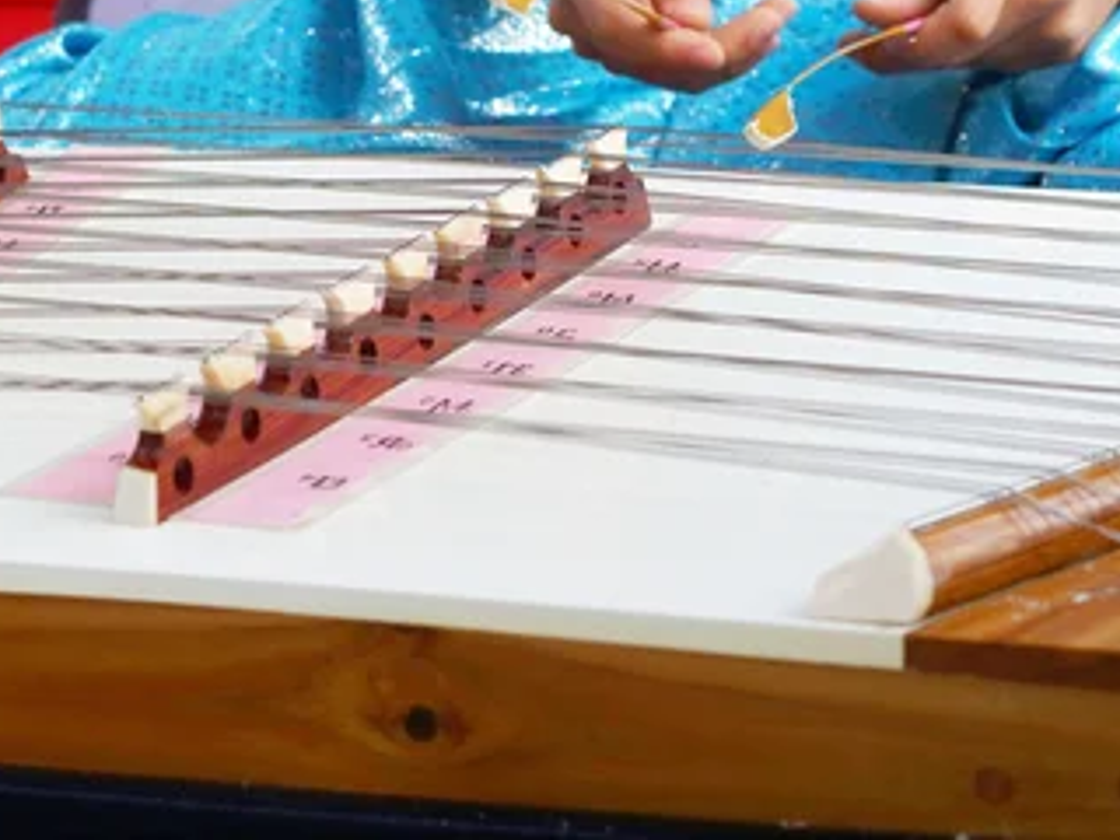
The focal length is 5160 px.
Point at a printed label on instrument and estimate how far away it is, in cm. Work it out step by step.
Pixel: (442, 393)
Opposite edges: (8, 491), (778, 225)
Size in the image = sqrt((778 - 8)^2 + (491 - 225)^2) = 815 px
Actual size ≈ 26.2 cm
Distance = focal length * actual size / size in the image = 5160 * 26.2 / 815 = 165.9 cm
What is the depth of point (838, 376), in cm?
165.4
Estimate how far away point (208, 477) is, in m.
1.585
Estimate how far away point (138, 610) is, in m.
1.533
